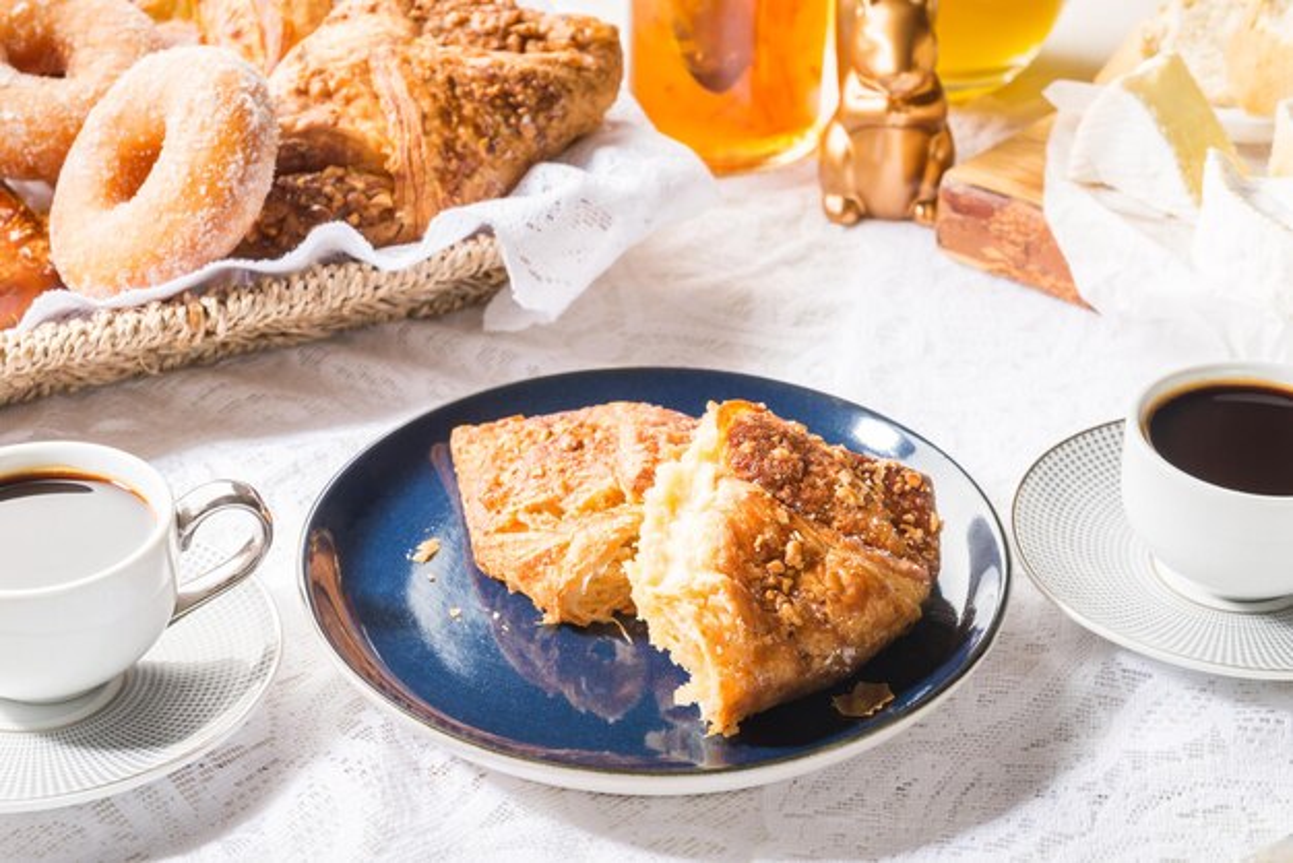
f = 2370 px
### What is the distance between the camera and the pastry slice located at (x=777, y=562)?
25.9 in

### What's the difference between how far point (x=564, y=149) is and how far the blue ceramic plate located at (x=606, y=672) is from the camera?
9.8 in

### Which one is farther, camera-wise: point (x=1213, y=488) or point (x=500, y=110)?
point (x=500, y=110)

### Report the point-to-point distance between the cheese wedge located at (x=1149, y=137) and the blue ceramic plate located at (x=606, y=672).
13.1 in

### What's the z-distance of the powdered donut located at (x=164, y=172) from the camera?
31.5 in

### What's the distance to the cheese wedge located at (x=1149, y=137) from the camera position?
34.7 in

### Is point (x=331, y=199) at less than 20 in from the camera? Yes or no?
no

